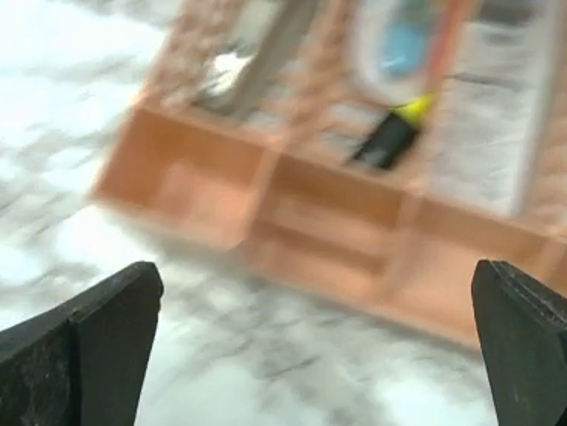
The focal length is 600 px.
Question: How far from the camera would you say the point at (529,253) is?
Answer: around 0.336 meters

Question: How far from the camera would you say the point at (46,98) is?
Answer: around 0.441 meters

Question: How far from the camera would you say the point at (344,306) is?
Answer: around 0.391 meters

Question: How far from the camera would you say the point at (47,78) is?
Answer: around 0.446 meters

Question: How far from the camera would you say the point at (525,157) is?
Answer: around 0.394 meters

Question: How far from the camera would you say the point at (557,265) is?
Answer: around 0.334 meters

